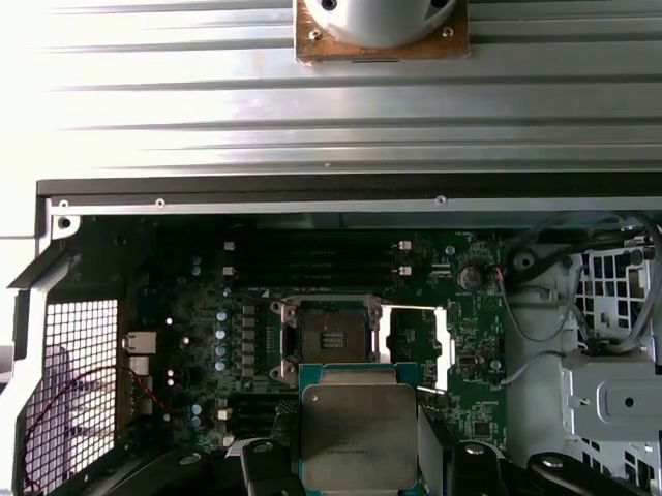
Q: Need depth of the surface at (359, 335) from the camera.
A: 0.338 metres
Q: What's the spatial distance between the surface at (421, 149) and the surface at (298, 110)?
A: 0.117 metres
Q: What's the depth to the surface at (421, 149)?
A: 0.366 metres
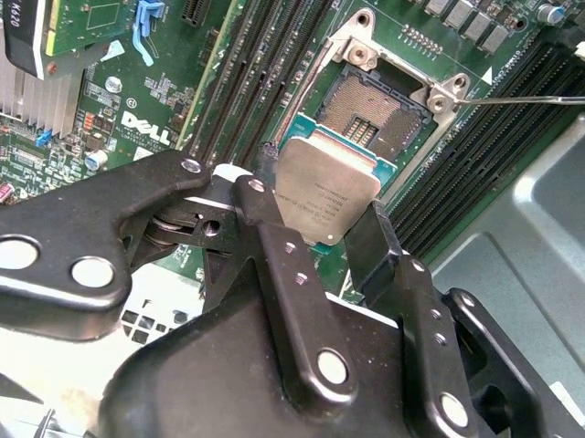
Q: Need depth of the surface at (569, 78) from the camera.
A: 0.169 metres
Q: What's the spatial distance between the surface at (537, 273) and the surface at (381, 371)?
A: 0.133 metres
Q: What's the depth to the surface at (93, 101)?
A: 0.185 metres
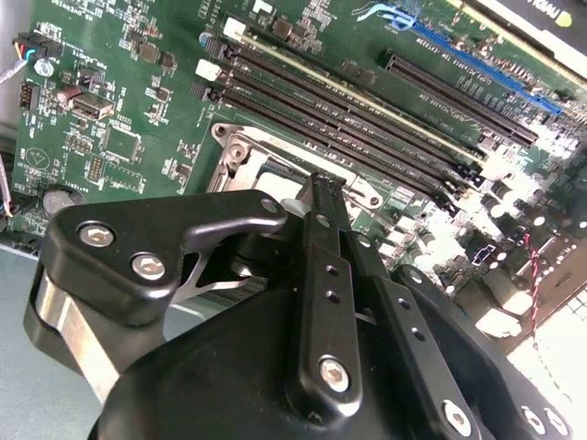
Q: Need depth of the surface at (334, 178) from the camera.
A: 0.201 metres
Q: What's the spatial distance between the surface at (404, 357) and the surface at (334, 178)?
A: 0.135 metres
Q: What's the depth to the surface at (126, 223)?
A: 0.080 metres
